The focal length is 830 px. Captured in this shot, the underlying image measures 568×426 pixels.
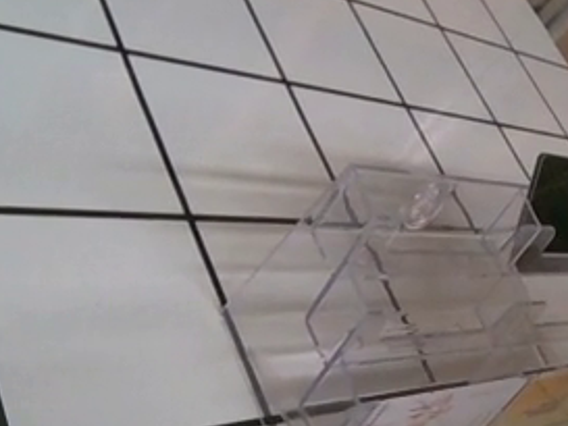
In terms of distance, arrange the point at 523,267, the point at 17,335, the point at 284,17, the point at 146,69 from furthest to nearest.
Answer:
1. the point at 284,17
2. the point at 146,69
3. the point at 523,267
4. the point at 17,335

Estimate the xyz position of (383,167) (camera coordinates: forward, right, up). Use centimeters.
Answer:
(48.1, 5.9, 2.6)

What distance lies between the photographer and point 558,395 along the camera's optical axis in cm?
37.2

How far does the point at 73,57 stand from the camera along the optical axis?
402 millimetres

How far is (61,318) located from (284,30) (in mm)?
270

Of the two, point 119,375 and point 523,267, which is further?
point 523,267

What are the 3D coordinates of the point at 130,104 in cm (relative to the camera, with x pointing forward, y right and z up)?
(40.1, -6.8, 4.8)

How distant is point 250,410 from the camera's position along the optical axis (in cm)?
32.3

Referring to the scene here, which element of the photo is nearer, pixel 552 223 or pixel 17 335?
pixel 17 335

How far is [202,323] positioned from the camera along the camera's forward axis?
13.39 inches

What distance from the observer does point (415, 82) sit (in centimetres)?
57.5

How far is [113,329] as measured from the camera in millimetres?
316

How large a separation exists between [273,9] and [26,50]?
18.3 centimetres

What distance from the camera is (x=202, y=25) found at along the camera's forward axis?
1.555ft

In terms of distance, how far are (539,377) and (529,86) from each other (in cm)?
39.8

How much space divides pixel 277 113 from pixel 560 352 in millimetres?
206

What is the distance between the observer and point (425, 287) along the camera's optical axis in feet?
1.410
